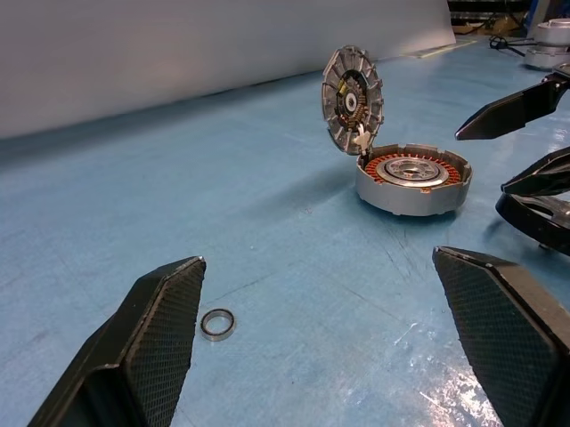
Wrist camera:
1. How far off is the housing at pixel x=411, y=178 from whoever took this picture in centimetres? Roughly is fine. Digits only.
29
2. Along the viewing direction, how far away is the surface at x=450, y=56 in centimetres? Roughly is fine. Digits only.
88
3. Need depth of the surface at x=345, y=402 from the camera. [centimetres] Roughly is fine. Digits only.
16
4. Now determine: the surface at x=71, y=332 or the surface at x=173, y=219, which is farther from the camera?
surface at x=173, y=219
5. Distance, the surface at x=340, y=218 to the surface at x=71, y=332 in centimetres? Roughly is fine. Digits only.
20
